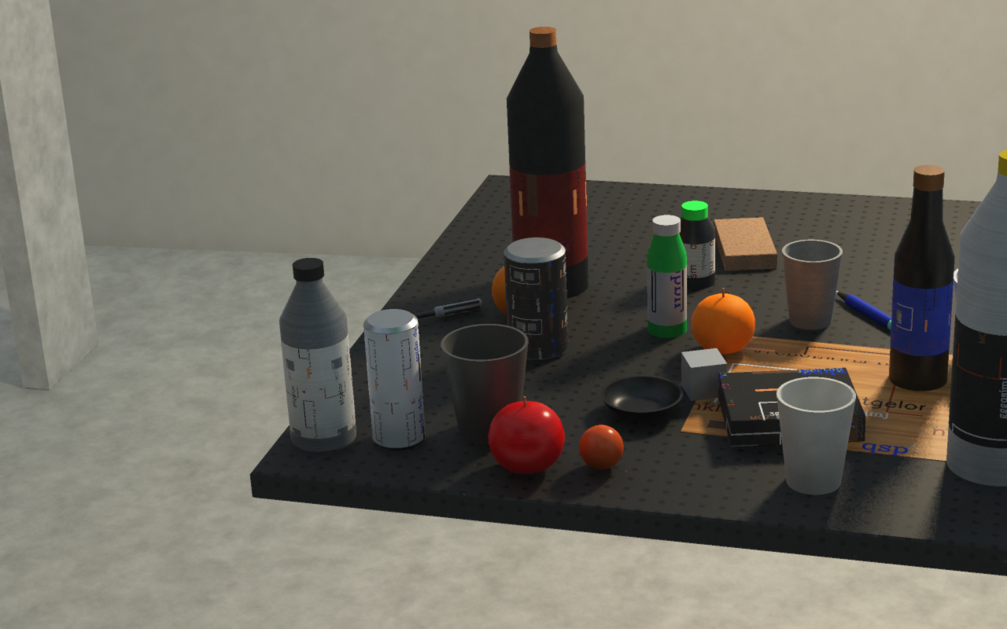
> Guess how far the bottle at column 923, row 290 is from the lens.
About 6.2 feet.
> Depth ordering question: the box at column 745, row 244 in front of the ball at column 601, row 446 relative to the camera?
no
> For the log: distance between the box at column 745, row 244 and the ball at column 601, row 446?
I get 1.8 feet.
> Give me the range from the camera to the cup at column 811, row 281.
Approximately 6.7 feet.
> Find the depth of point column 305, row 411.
The camera is 6.1 feet from point column 305, row 411.
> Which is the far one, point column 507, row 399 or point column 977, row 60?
I'd go with point column 977, row 60.
